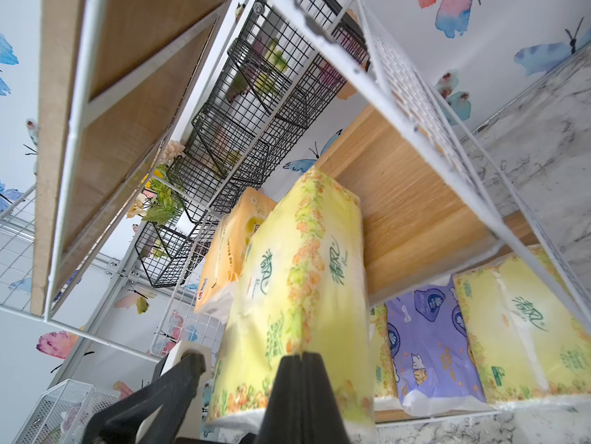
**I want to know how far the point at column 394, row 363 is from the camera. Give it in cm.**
Its depth is about 33.5 cm.

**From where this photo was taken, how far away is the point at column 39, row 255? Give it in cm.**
Its depth is about 15.5 cm.

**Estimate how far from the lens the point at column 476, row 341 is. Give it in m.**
It's roughly 0.269 m from the lens.

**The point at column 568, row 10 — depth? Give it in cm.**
It's about 37.2 cm away.

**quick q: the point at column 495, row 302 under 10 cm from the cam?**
no

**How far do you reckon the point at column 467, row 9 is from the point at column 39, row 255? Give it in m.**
It comes to 0.546 m.

